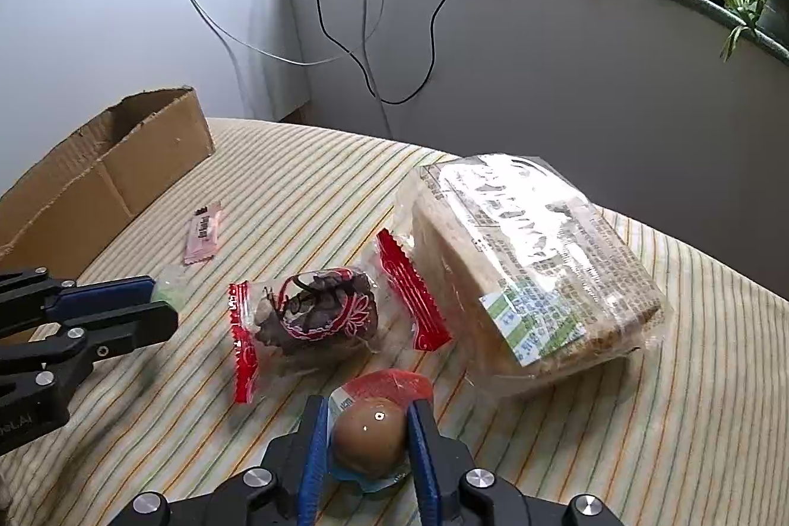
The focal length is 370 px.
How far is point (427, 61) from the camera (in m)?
0.455
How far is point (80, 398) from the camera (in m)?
0.150
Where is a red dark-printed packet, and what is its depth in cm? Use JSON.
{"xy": [293, 325], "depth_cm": 13.5}
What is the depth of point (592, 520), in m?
0.056
